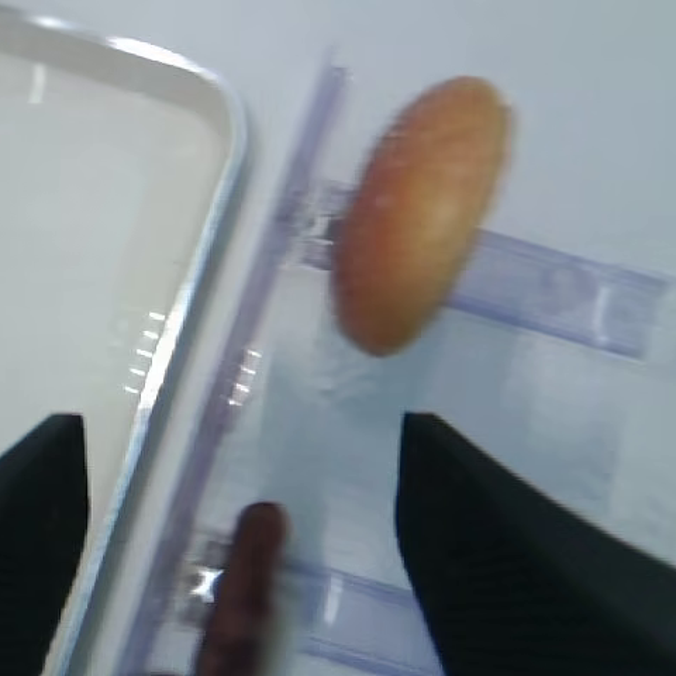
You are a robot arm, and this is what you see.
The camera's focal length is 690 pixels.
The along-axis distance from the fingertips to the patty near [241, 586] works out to four inches.
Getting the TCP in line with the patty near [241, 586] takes zero inches left and four inches down.
